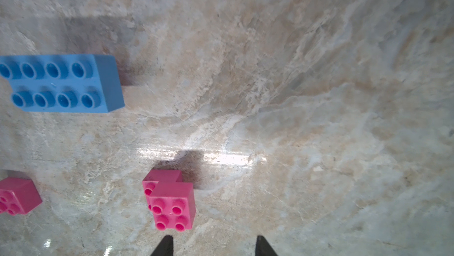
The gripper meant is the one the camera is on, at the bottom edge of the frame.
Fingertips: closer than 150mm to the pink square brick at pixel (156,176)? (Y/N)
Y.
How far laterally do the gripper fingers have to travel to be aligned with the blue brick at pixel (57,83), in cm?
Left: 10.0cm.
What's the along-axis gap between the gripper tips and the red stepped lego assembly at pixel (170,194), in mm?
About 41mm.
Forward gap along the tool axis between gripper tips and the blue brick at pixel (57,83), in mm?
About 46mm.
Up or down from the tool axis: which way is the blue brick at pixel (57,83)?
Up.
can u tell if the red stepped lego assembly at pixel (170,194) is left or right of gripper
Left.
